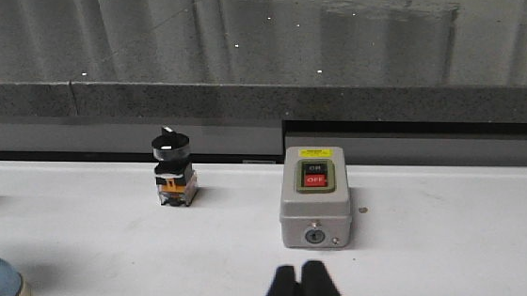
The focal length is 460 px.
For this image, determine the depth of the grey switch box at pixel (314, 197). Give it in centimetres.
37.5 cm

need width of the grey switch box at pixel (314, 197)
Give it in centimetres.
5.5 cm

